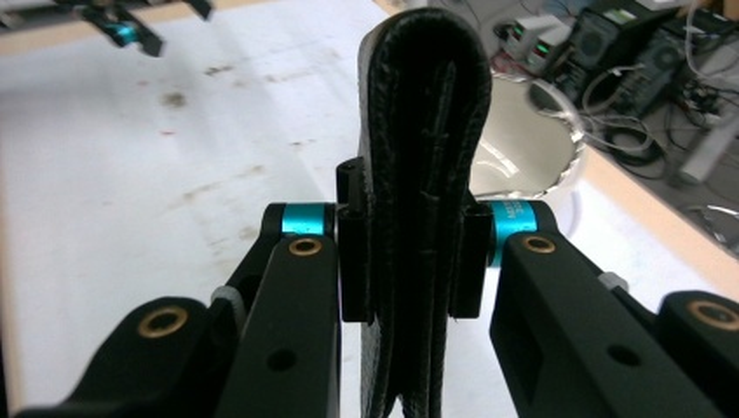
Q: Pick the nearer of the folded wallet @ (422, 131) and the point at (638, 140). Answer in a sentence.
A: Between the folded wallet @ (422, 131) and the point at (638, 140), the one closer to the camera is the folded wallet @ (422, 131).
Q: Find the depth of the point at (35, 25). Answer in a sentence.
A: In this image, the depth of the point at (35, 25) is roughly 19.4 inches.
Q: Tell me if the point at (321, 225) is beyond 2.9 inches from the camera.
A: yes
Q: the depth at the point at (558, 68)? Tell me briefly.
A: The point at (558, 68) is at a depth of 59.5 inches.
Q: Depth-wise, the point at (152, 284) or the point at (173, 98): which comes first? Answer in a sentence.
A: When the point at (152, 284) and the point at (173, 98) are compared by distance to the camera, the closer is the point at (152, 284).
Q: Please estimate how far the folded wallet @ (422, 131) lies from the point at (173, 98). Answer in a sentence.
A: The actual distance between the folded wallet @ (422, 131) and the point at (173, 98) is close to 17.2 inches.
Q: Is distance camera to the point at (257, 61) smaller than 44 inches?
A: yes
Q: How far does the point at (321, 225) sit from the point at (257, 61)? Answer in a sentence.
A: Taking depth into account, the point at (257, 61) and the point at (321, 225) are 17.9 inches apart.
